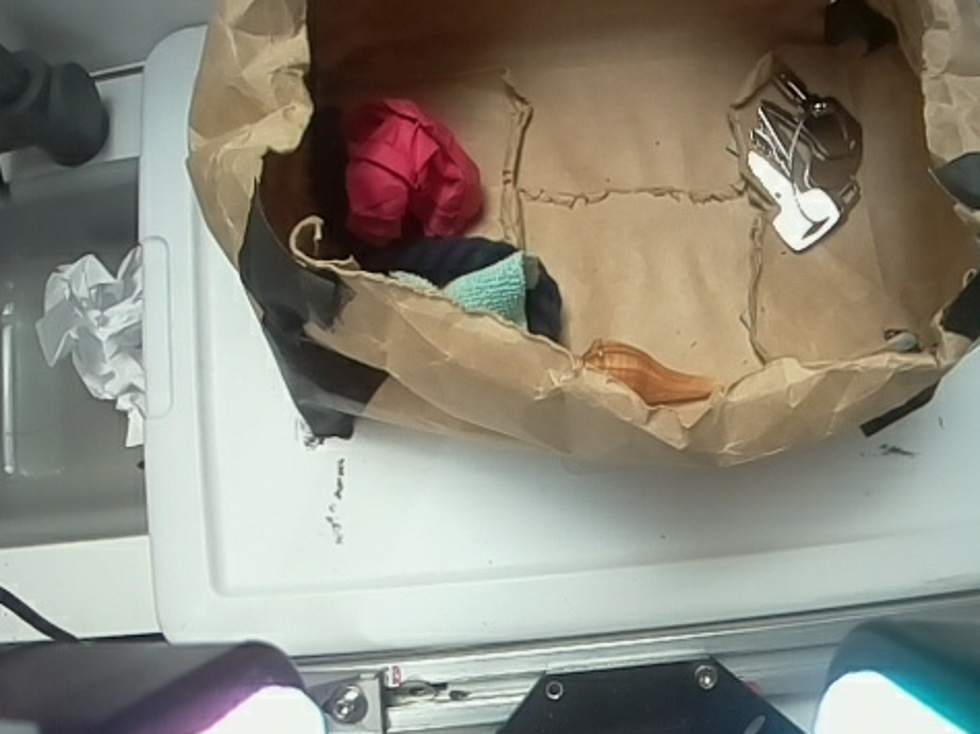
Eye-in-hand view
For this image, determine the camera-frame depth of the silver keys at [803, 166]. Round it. Around 29 cm
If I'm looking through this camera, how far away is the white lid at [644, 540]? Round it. Around 28 cm
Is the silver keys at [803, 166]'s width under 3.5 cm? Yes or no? No
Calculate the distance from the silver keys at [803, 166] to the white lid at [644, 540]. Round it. Around 18 cm
